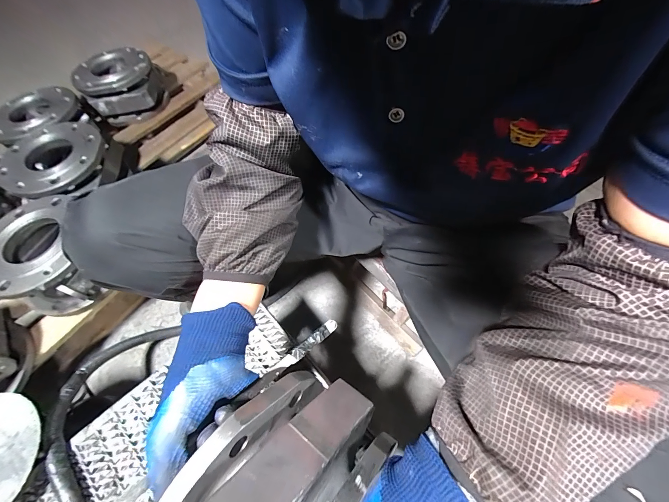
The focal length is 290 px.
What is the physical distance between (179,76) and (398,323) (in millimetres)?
1058

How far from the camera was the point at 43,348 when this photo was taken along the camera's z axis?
540mm

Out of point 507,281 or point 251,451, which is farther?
point 507,281

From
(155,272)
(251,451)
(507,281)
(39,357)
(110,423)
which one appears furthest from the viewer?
(39,357)

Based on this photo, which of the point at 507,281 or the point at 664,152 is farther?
the point at 507,281

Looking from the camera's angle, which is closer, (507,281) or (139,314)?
(507,281)

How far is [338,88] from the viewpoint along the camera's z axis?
0.206 metres

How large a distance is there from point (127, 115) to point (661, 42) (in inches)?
41.11

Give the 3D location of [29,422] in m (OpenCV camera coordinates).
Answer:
(-0.405, 0.228, 0.391)

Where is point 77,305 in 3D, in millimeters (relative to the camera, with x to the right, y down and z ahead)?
(-493, 105, 566)

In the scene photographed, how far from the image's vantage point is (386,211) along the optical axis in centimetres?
34.4

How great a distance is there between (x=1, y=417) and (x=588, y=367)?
0.648 metres

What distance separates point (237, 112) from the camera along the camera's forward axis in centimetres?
25.9

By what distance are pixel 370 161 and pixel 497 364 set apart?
0.181 metres

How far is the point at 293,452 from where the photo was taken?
23.0cm

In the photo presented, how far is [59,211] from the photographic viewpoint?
0.570m

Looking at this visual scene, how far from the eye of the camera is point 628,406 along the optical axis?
175mm

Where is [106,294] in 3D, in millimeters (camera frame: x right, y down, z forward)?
(-461, 88, 595)

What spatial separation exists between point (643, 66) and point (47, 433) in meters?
0.664

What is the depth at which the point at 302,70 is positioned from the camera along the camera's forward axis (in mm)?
199

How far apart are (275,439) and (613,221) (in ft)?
0.914

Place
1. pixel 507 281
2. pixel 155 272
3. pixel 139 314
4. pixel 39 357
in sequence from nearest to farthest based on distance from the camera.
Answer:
pixel 507 281 → pixel 155 272 → pixel 39 357 → pixel 139 314

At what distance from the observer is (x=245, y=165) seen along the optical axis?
0.278m
